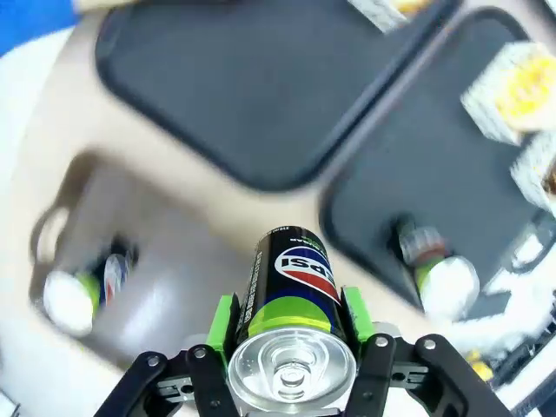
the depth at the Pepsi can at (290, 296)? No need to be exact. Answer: 5 in
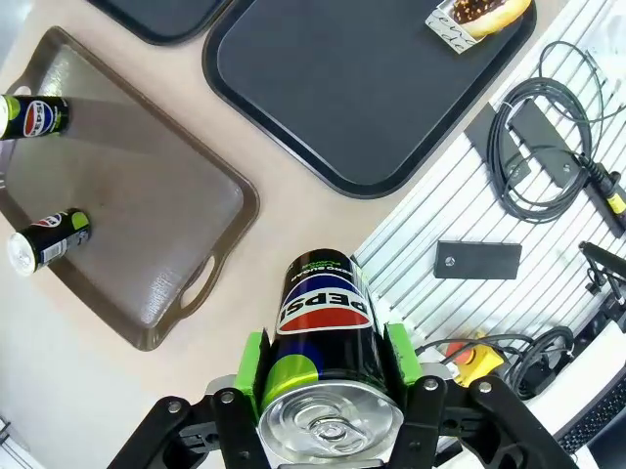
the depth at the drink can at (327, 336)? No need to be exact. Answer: 5 in
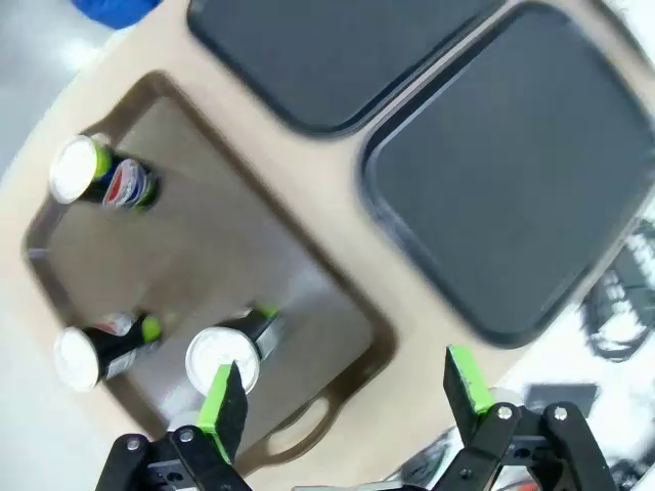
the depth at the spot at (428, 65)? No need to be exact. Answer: 13 in
